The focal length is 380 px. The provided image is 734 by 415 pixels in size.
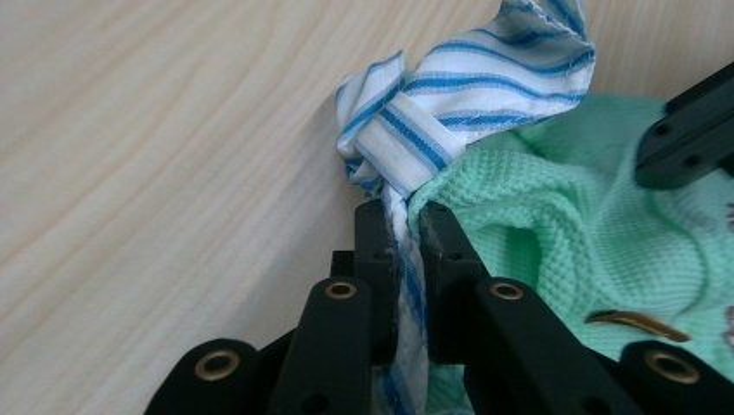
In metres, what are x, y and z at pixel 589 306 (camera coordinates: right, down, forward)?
(0.061, 0.027, 0.102)

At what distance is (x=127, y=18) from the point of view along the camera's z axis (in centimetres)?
17.3

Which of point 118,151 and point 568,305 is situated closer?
point 568,305

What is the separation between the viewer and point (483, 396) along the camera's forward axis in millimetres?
67

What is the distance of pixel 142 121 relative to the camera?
0.152 metres

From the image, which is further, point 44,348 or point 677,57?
point 677,57

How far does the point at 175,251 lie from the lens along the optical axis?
13.3cm

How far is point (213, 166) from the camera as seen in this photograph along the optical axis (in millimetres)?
148

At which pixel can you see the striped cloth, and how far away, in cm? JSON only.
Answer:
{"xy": [483, 78], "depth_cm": 8.7}

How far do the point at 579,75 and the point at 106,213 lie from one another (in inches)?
6.16

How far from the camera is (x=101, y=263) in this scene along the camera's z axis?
129mm

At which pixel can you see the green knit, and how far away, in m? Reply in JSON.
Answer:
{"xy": [554, 215], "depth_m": 0.103}

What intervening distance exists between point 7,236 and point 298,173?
4.02 inches

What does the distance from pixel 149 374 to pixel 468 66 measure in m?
0.129

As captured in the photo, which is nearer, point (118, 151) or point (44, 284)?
point (44, 284)

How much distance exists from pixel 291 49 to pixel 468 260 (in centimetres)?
14.3

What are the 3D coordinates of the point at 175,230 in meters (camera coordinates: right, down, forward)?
(-0.069, 0.008, 0.136)

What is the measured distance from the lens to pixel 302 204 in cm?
14.5

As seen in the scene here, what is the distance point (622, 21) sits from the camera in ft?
0.685
